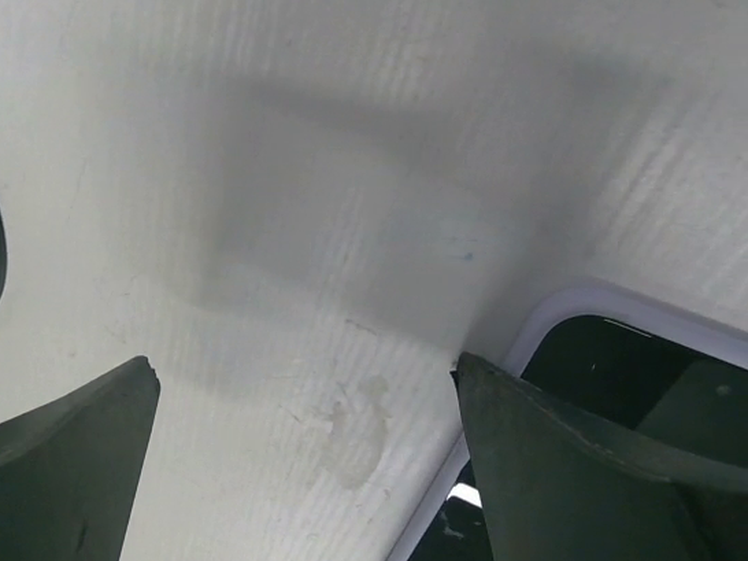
How far the fingers are from the dark phone located at <614, 371>? I need it in mm. A rough figure will do. Spell it out. -> seventy-nine millimetres
